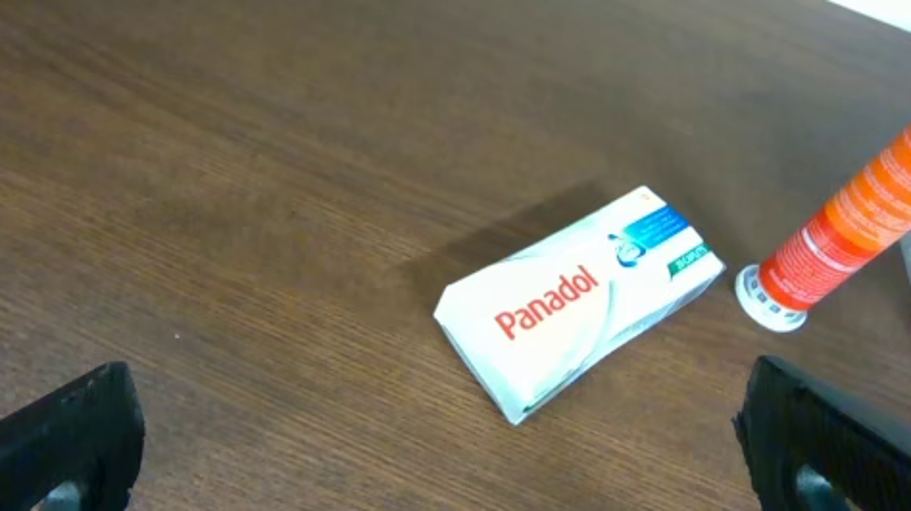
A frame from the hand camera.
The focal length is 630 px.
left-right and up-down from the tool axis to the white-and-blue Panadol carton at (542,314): Right by 3.6 centimeters, down by 7.6 centimeters
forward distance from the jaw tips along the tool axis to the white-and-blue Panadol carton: 11.4 centimeters
